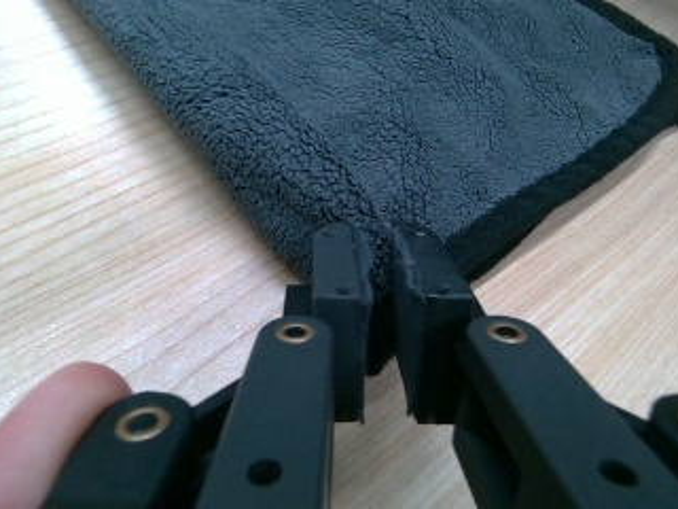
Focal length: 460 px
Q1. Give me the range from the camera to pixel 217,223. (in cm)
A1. Approx. 12.2 centimetres.

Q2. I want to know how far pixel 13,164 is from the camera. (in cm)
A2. Approx. 12.0 centimetres.

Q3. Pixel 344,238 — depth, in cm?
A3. Approx. 9.3 centimetres.

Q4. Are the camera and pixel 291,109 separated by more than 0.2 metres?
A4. No.

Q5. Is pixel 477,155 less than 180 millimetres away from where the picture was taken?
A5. Yes.

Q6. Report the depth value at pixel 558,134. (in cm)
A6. Approx. 15.6 centimetres.

